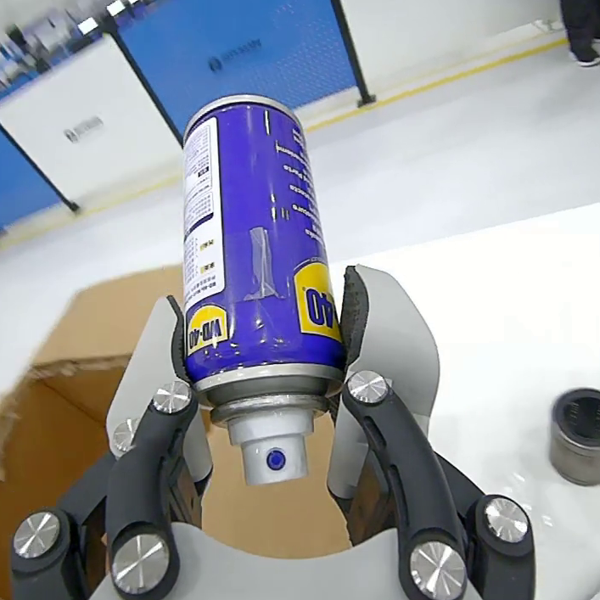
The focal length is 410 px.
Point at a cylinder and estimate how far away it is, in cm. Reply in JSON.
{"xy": [265, 356], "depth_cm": 9.6}
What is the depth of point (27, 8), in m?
3.40
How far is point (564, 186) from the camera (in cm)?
156.3
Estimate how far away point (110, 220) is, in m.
3.31
